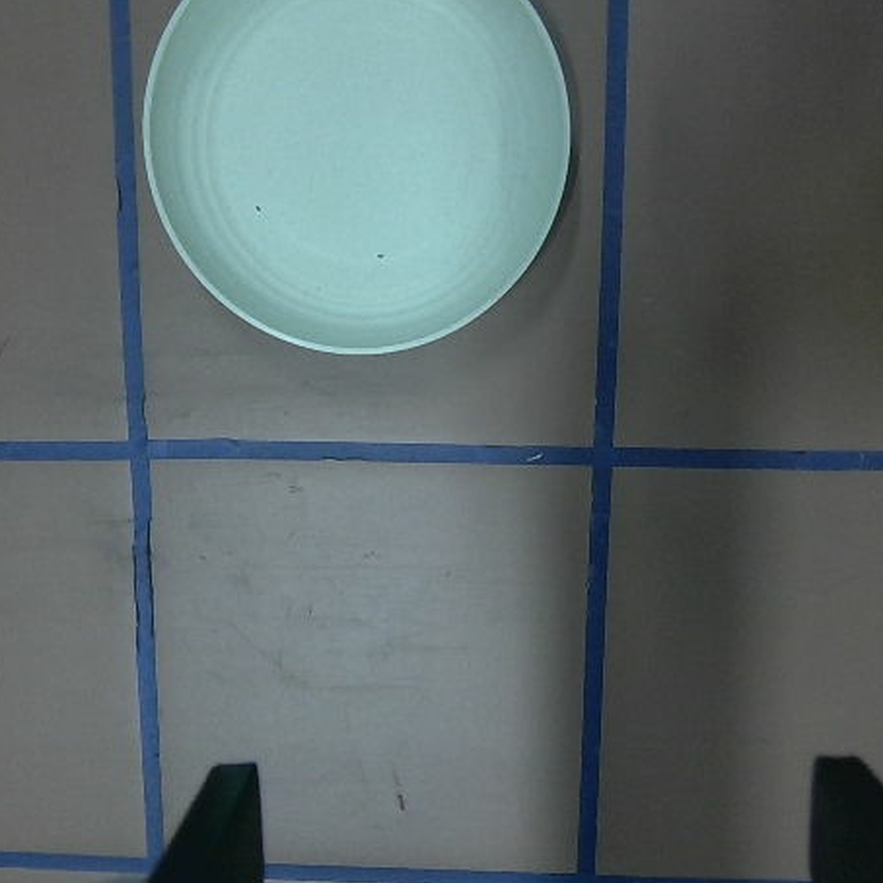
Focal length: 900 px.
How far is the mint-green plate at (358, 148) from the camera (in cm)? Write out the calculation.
Physical span ≈ 19.7 cm
Edges: (148, 171), (566, 171)
Span in pixels = 566 - 148 = 418 px
Depth = focal length * physical span / span in pixels = 900 * 19.7 / 418 = 42.4 cm
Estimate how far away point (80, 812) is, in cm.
50.5
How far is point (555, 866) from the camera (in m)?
0.498
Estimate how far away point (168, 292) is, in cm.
45.8
